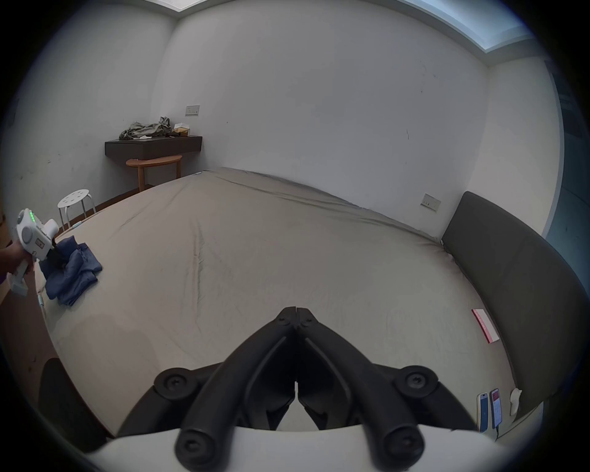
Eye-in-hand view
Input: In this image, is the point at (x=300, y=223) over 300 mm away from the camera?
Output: Yes.
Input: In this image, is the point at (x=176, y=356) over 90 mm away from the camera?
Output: Yes.
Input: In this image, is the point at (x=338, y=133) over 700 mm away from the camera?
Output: Yes.
